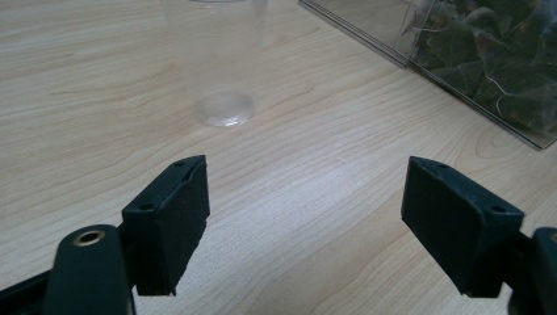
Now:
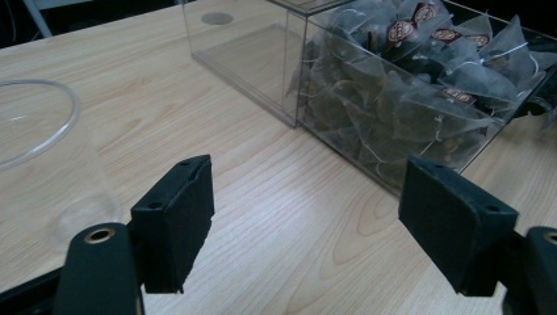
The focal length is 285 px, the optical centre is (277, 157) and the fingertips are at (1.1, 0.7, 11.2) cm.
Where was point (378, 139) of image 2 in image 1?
[509, 70]
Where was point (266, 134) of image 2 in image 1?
[374, 70]
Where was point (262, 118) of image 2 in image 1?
[369, 57]
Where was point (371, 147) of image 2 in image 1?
[496, 80]
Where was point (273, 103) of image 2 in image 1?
[384, 45]
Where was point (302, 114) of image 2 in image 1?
[415, 55]
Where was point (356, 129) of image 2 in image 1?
[482, 62]
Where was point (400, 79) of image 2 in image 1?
out of view
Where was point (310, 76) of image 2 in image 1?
[440, 9]
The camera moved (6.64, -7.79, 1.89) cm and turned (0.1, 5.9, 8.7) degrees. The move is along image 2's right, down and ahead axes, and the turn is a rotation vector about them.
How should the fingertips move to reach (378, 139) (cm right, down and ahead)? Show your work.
Match in image 1: (509, 70)
Lens distortion: small
Without the rotation = (509, 70) rotated by (-0.1, -5.9, -8.7) degrees = (450, 47)
Shift in y = 47 - 139 = -92 px
Pixels from centre = 47 - 157 = -110 px
Depth = (focal length × move down - pixels from centre × move ahead) / shift = (285 × (-7.79) - (-110) × 1.89) / (-92) = (-2220.15 - (-207.9)) / (-92) = -2012.25 / (-92) = 21.9 cm
Right of the camera = (x - centre x) × depth / focal length = (378 - 277) × 21.9 / 285 = 7.8 cm
Down from the camera = (y - centre y) × depth / focal length = (139 - 157) × 21.9 / 285 = -1.4 cm
Offset = (right, down, depth) - fingertips = (7.8, -1.4, 21.9) - (1.1, 0.7, 11.2) = (6.7, -2.1, 10.7) cm
If I closed now, would that point be between the fingertips? no
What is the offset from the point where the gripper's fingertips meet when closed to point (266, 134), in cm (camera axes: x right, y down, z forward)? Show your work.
Match in image 1: (374, 70)
Lens distortion: small
Without the rotation = (374, 70) rotated by (-0.1, -5.9, -8.7) degrees = (329, 62)
Shift in y = 62 - 134 = -72 px
Pixels from centre = 62 - 157 = -95 px
Depth = (focal length × move down - pixels from centre × move ahead) / shift = (285 × (-7.79) - (-95) × 1.89) / (-72) = (-2220.15 - (-179.55)) / (-72) = -2040.6 / (-72) = 28.3 cm
Right of the camera = (x - centre x) × depth / focal length = (266 - 277) × 28.3 / 285 = -1.1 cm
Down from the camera = (y - centre y) × depth / focal length = (134 - 157) × 28.3 / 285 = -2.3 cm
Offset = (right, down, depth) - fingertips = (-1.1, -2.3, 28.3) - (1.1, 0.7, 11.2) = (-2.2, -3.0, 17.1) cm
If I closed now, would that point be between the fingertips? no
